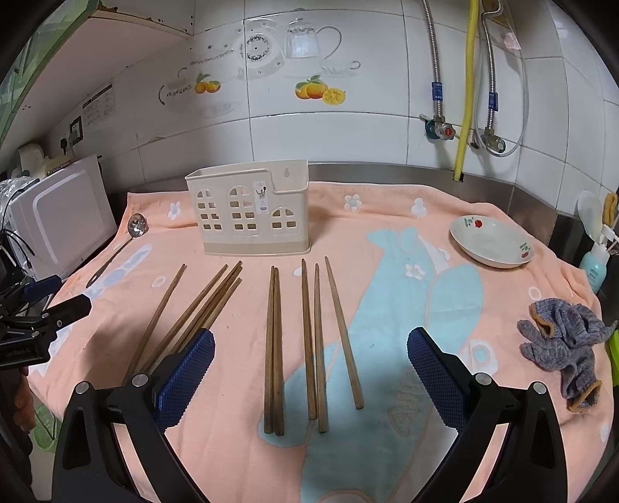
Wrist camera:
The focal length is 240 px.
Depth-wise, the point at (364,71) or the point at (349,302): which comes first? the point at (349,302)
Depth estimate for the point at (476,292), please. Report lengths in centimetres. roughly 28.2 centimeters
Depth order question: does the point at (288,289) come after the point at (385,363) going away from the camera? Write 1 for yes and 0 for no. 1
